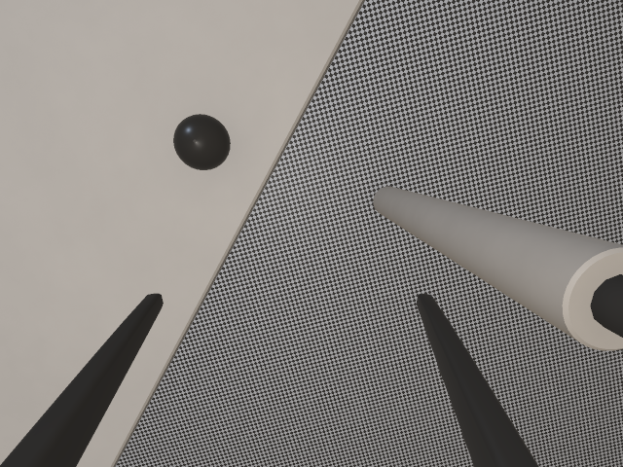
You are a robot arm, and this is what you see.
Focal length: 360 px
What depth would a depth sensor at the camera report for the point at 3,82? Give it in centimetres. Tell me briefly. 27.4 cm from the camera.
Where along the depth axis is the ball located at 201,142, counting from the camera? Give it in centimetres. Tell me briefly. Looks like 24.8 cm.
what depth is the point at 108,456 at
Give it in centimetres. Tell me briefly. 33.6 cm or so.
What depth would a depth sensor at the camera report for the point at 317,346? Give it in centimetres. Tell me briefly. Around 119.4 cm.
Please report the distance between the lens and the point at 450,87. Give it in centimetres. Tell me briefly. It's 105.2 cm away.
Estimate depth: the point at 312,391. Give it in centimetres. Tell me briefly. I'd say 122.4 cm.
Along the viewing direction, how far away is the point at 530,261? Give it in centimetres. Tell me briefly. Approximately 34.9 cm.
